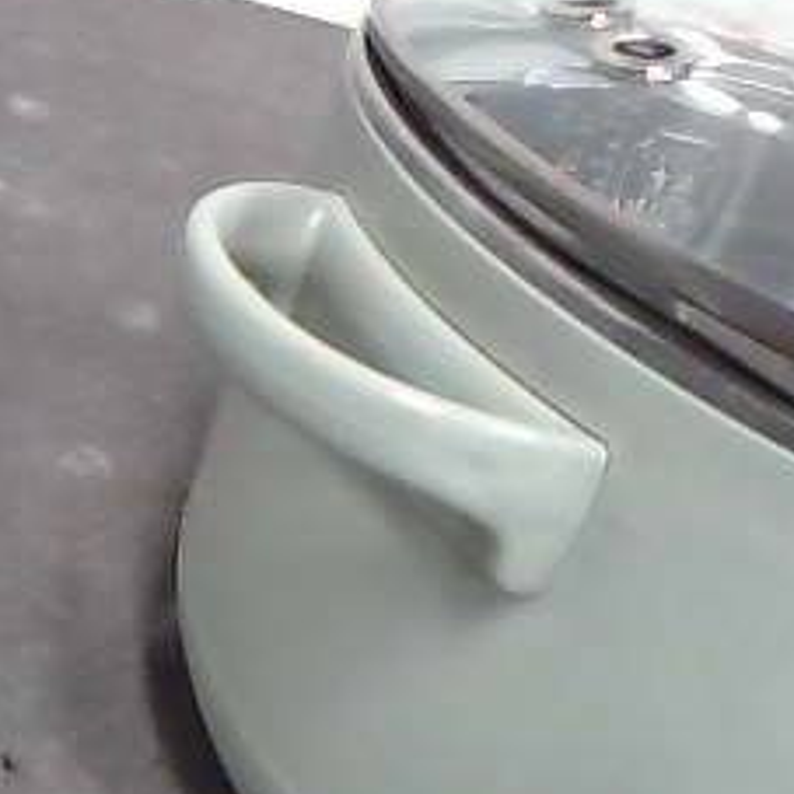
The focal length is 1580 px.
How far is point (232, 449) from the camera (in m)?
0.277
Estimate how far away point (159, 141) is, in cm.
56.5
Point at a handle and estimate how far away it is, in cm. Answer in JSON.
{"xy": [491, 452], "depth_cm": 19.5}
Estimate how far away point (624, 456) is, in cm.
20.1
